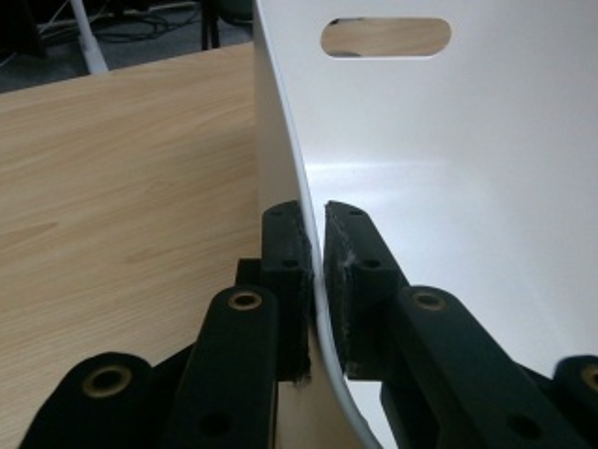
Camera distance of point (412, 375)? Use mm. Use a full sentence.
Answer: Point (412, 375) is at a depth of 68 mm.
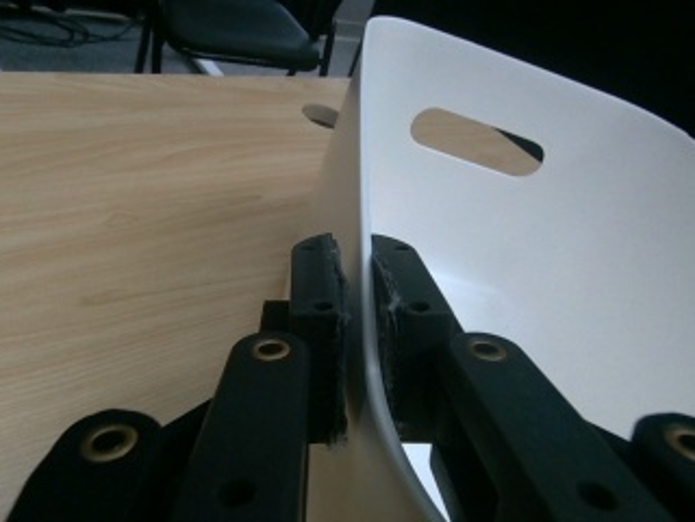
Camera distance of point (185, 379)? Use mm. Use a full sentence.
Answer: Point (185, 379) is at a depth of 220 mm.
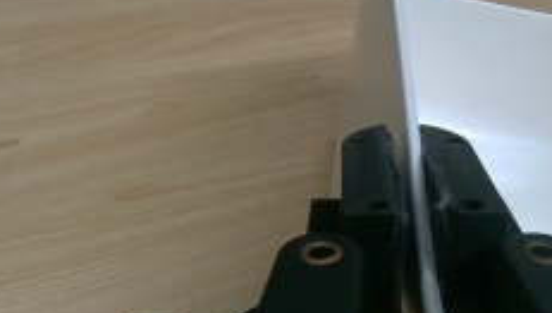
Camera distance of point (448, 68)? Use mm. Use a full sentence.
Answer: Point (448, 68) is at a depth of 278 mm.
